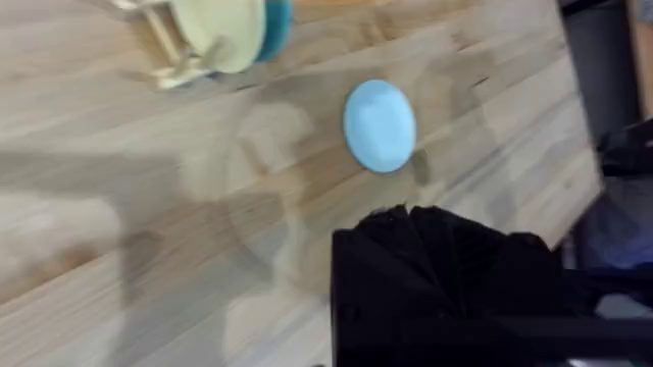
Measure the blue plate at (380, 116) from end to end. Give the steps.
True size ≈ 11.3 cm
Endpoints: (380, 81), (380, 171)
Size in the image = 171 - 81 = 90 px
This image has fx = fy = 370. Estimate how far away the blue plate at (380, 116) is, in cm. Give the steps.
Depth = focal length * true size / size in the image = 370 * 11.3 / 90 = 46.5 cm
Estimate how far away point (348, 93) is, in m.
0.44
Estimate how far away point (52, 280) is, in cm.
27.4
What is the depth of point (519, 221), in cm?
63.6
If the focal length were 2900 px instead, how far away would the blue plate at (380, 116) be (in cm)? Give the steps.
Depth = focal length * true size / size in the image = 2900 * 11.3 / 90 = 364.1 cm
